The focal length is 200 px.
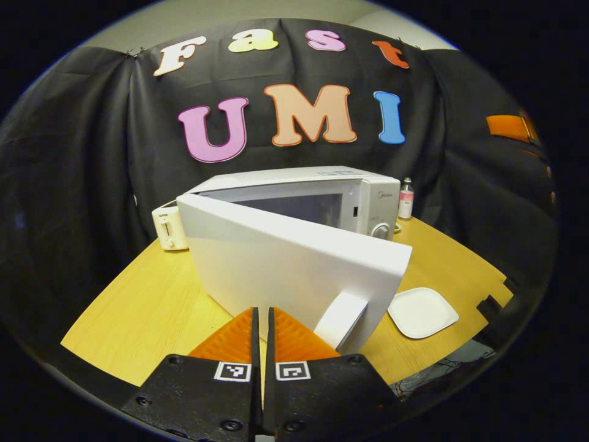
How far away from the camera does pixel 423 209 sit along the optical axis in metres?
0.876

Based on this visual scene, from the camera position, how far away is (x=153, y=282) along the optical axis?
1.249 ft

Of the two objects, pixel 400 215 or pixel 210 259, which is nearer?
pixel 210 259

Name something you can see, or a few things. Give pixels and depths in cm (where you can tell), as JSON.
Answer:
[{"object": "small bottle", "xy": [406, 197], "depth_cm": 68.3}, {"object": "microwave", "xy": [362, 196], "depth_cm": 34.6}, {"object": "door handle", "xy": [341, 319], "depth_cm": 11.1}, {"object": "empty white plate", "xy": [422, 312]}, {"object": "small toaster", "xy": [169, 227], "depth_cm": 49.8}, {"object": "counter", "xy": [148, 307], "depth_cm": 29.5}]

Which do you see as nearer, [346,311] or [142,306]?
[346,311]

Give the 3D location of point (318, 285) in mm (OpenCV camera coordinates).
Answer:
(19, 54, 139)

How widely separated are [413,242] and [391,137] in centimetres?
51.6

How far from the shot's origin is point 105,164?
0.487 m

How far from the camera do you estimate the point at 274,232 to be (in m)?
0.150

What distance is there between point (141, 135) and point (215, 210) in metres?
0.849

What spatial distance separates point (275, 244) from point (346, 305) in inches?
2.96

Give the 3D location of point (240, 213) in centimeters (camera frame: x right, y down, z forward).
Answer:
(-5.2, -0.8, 18.2)

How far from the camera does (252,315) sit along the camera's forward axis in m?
0.121

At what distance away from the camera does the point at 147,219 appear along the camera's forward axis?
0.742 meters

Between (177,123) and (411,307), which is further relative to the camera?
(177,123)

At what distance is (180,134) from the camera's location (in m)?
0.657

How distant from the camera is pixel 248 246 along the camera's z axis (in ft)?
0.578

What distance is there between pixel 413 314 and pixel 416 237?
39.4cm
